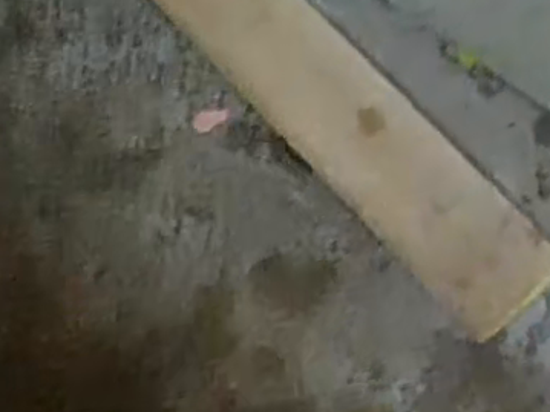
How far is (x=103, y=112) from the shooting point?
78.6 cm

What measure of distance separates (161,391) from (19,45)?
30.0 cm

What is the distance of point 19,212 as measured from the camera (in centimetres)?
75.4

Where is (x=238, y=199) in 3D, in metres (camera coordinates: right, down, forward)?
(-0.029, -0.005, 0.771)

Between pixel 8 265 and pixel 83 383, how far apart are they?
10.6cm

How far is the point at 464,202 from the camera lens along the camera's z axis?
761mm

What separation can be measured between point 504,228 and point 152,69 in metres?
0.300

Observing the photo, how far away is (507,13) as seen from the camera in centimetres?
74.9

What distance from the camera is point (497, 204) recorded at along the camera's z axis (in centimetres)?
76.0

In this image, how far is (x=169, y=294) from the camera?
749 millimetres

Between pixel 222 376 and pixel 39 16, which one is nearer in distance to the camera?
pixel 222 376

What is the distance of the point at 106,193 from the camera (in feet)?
2.519

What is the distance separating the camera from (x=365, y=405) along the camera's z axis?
716 millimetres

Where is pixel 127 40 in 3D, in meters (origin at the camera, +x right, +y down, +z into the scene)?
(-0.120, -0.135, 0.807)

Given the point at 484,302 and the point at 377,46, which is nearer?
the point at 484,302

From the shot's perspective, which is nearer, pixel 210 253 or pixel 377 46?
pixel 210 253

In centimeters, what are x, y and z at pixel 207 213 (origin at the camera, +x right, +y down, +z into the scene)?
(-5.2, 0.6, 76.6)

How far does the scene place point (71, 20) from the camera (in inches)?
31.80

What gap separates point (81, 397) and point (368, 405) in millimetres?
205

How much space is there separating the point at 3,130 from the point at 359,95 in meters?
0.280

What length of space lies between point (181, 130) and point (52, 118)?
0.335 feet
